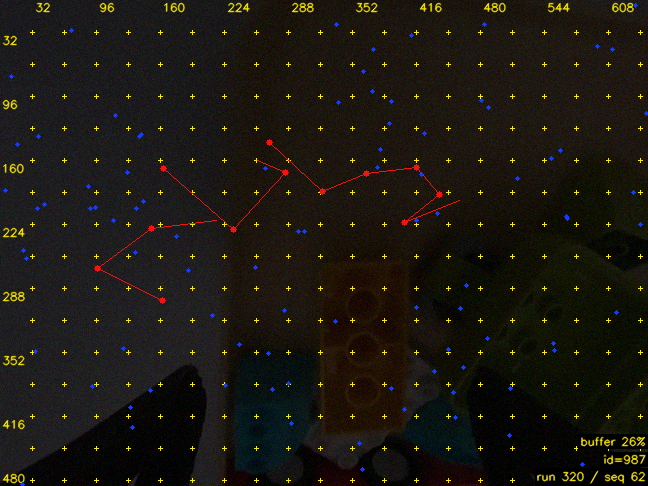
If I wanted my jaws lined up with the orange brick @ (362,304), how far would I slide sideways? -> 1.1 centimeters to the right.
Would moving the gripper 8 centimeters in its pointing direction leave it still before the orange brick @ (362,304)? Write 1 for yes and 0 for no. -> 0
